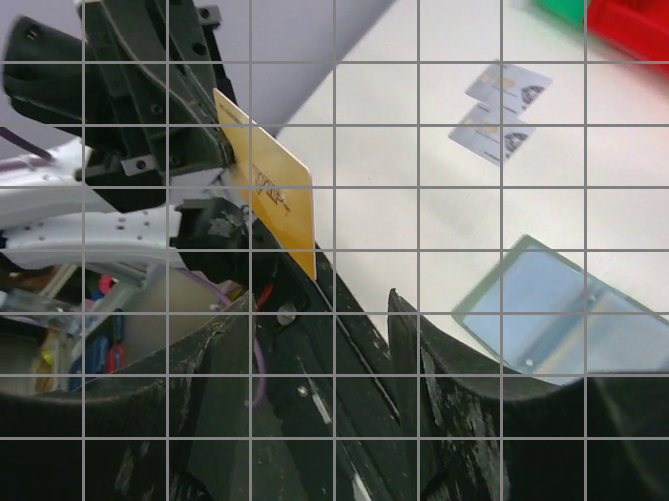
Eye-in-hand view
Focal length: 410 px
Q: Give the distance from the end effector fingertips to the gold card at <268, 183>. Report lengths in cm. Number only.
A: 5.8
